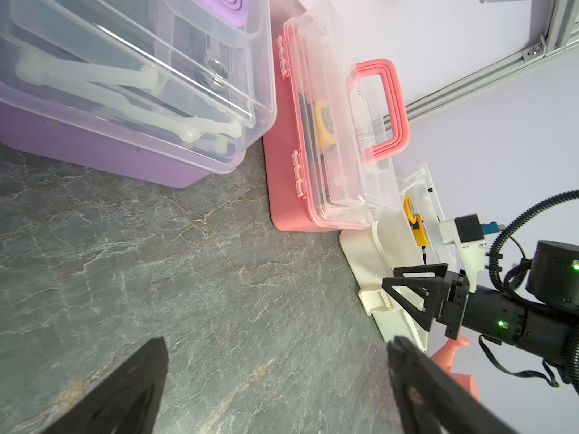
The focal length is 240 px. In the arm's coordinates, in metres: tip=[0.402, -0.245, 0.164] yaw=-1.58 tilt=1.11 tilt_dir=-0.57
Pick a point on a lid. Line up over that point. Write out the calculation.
Lid: pixel (164, 67)
Spot straight below the gripper: (134, 338)
Gap right in the image ≈ -0.052 m (as if seen from straight overhead; perspective puts the point's pixel right of the landing spot)
Gap up in the image ≈ 0.124 m
Image right, in the arm's axes = (cos(yaw), sin(yaw)) = (cos(-1.58), sin(-1.58)) = (-0.009, -1.000)
Image up, in the arm's axes = (-sin(yaw), cos(yaw)) = (1.000, -0.009)
Move = gap right × image right + gap up × image up = -0.052 × (-0.009, -1.000) + 0.124 × (1.000, -0.009) = (0.124, 0.051) m
New position = tip + move = (0.402, -0.245) + (0.124, 0.051) = (0.526, -0.194) m
Length of the move = √(0.124² + 0.051²) = 0.134 m
Lined up already (within 0.02 m)? 0.134 ≥ 0.02, so no
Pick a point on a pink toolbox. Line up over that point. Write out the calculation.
Pink toolbox: pixel (331, 148)
Spot straight below the gripper: (134, 338)
Gap right in the image ≈ 0.137 m
Gap up in the image ≈ 0.182 m
Image right, in the arm's axes = (cos(yaw), sin(yaw)) = (cos(-1.58), sin(-1.58)) = (-0.009, -1.000)
Image up, in the arm's axes = (-sin(yaw), cos(yaw)) = (1.000, -0.009)
Move = gap right × image right + gap up × image up = 0.137 × (-0.009, -1.000) + 0.182 × (1.000, -0.009) = (0.181, -0.139) m
New position = tip + move = (0.402, -0.245) + (0.181, -0.139) = (0.583, -0.384) m
Length of the move = √(0.181² + (-0.139)²) = 0.228 m
Lined up already (within 0.02 m)? 0.228 ≥ 0.02, so no
